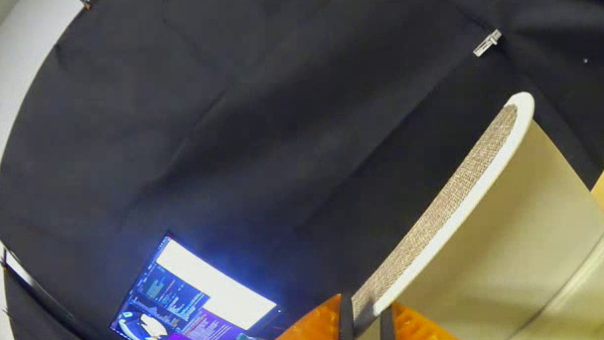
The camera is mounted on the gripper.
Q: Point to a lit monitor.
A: (192, 307)
